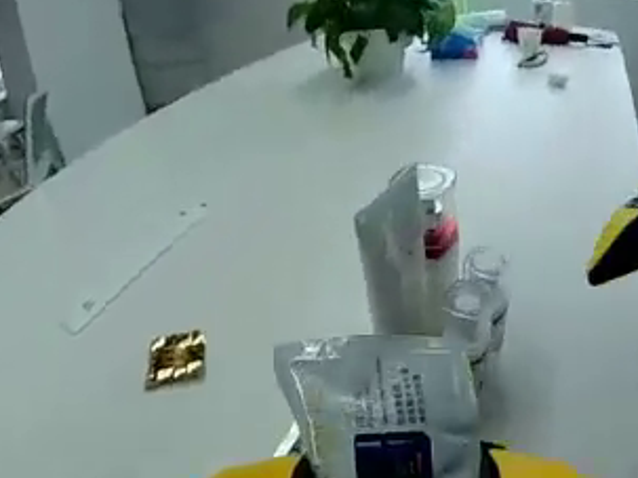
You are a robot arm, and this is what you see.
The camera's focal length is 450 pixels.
In the actual world, the spot at pixel (325, 279) is how far from the long white oval table at (60, 359)? In mm, please. Answer in JSON.
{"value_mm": 325}

Does the long white oval table at (60, 359) fall at a range of less than 310 mm from the camera? Answer in JSON.
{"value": false}

How much farther off is the spot at pixel (310, 51) than the spot at pixel (325, 279)? In mm, please. Answer in JSON.
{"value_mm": 971}

In terms of depth, which comes first from the camera: the spot at pixel (493, 45) or the spot at pixel (180, 457)? Answer in JSON.
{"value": "spot at pixel (180, 457)"}

Work out how much farther the spot at pixel (228, 182) lies from the camera than the spot at pixel (283, 245) does. In mm, please. Answer in JSON.
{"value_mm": 169}

Looking at this photo, what's the depth of the spot at pixel (131, 116)? In mm, please. Answer in JSON.
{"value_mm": 2895}

